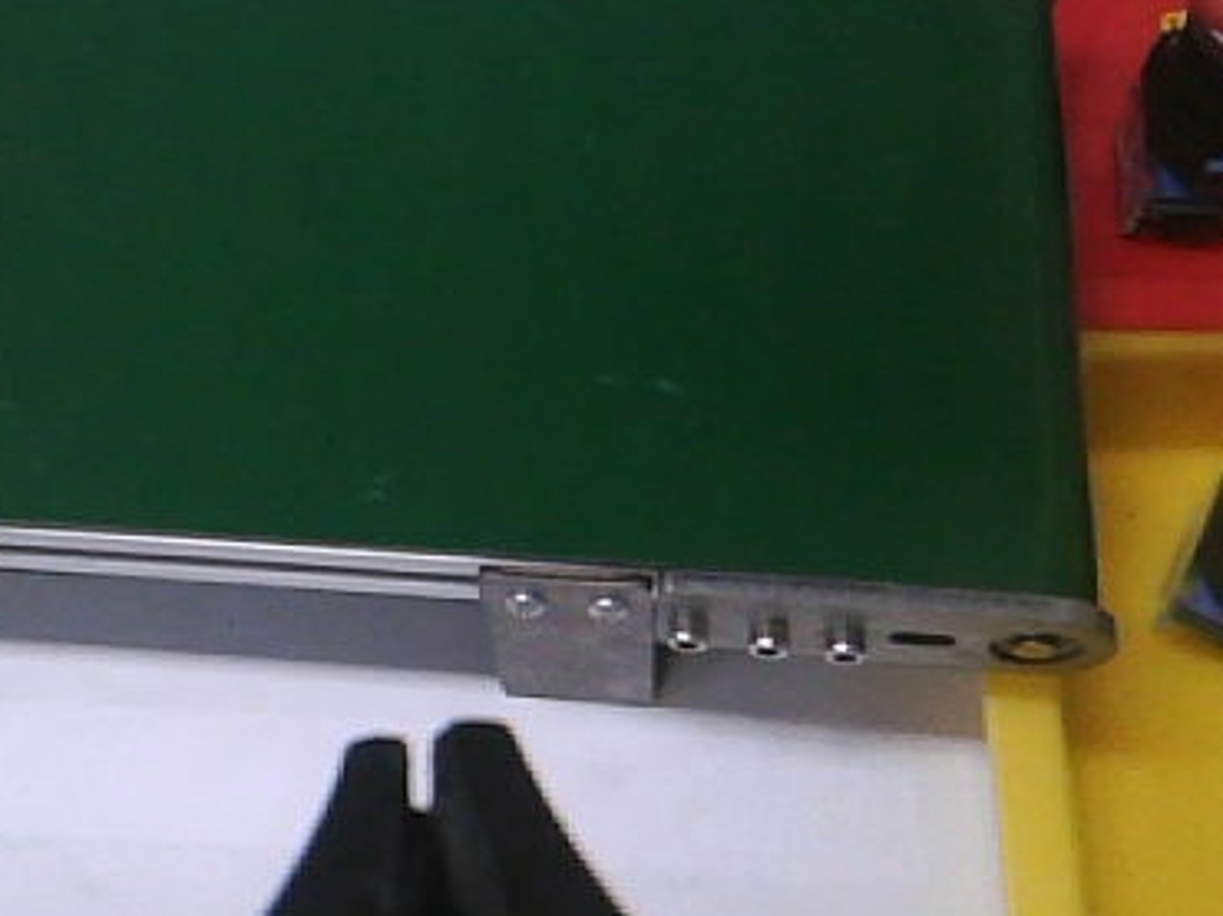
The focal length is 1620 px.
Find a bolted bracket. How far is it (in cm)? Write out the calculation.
Position in the image: (570, 626)
Edge pixels: (494, 636), (652, 636)
Size in pixels = 652 − 494 = 158 px
Physical size ≈ 3.3 cm
Depth = focal length × physical size / size in pixels = 1620 × 3.3 / 158 = 33.8 cm
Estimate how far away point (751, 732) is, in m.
0.360
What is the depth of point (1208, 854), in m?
0.335
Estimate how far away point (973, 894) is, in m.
0.339
